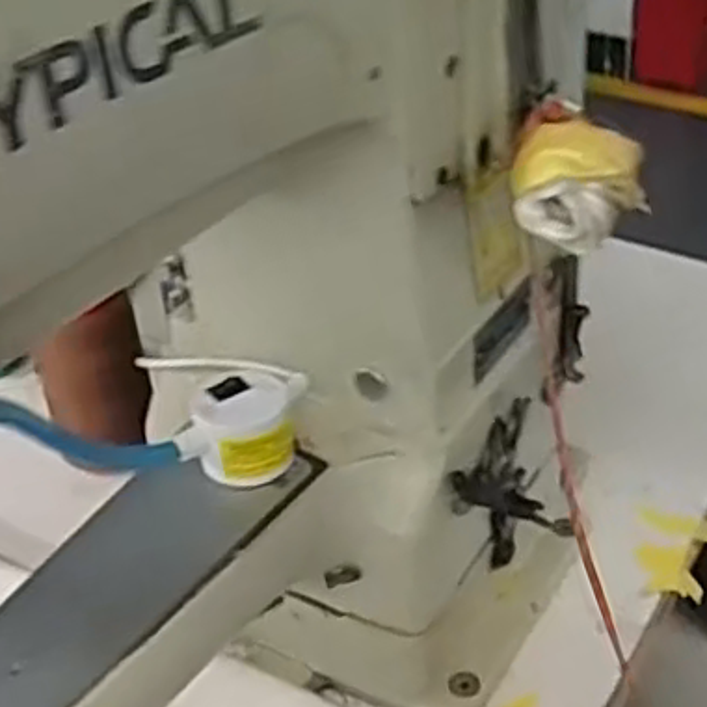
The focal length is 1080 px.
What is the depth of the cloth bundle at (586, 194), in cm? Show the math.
Endpoints: (510, 187), (643, 188)
Real span ≈ 4.5 cm
Span in the image = sqrt((643 - 510)^2 + (188 - 187)^2) = 133 px
Depth = focal length * real span / span in the image = 1080 * 4.5 / 133 = 36.5 cm
